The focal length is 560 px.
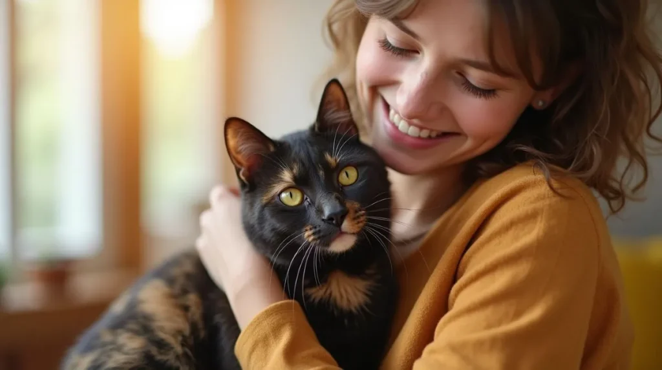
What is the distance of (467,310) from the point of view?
0.86m

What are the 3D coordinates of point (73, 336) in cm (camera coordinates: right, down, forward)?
(-105, 62, 227)

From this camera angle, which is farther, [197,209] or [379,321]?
[197,209]

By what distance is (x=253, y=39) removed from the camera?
114 inches

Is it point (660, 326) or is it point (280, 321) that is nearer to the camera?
point (280, 321)

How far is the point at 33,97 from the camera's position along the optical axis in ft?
7.75

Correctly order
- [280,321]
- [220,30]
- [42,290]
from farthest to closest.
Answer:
[220,30]
[42,290]
[280,321]

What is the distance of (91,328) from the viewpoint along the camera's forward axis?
1246 millimetres

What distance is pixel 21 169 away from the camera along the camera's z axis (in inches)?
91.4

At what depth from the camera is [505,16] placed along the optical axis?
915 millimetres

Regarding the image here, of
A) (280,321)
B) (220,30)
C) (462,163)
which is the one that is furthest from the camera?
(220,30)

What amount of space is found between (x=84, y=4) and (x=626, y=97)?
2274 millimetres

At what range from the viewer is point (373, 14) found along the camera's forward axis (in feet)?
3.34

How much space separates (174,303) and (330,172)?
1.42 ft

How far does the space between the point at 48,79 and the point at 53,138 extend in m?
0.25

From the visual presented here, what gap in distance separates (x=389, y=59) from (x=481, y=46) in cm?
19

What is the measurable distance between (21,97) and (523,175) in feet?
6.95

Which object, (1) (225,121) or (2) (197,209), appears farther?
(2) (197,209)

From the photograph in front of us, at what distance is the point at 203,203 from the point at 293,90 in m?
0.83

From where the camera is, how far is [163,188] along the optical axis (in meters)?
2.99

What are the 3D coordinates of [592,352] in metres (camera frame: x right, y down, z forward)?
(0.45, 0.29, 0.97)

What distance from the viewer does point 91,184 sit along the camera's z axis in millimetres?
2576

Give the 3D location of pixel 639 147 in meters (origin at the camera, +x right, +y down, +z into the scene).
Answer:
(0.66, -0.08, 1.19)
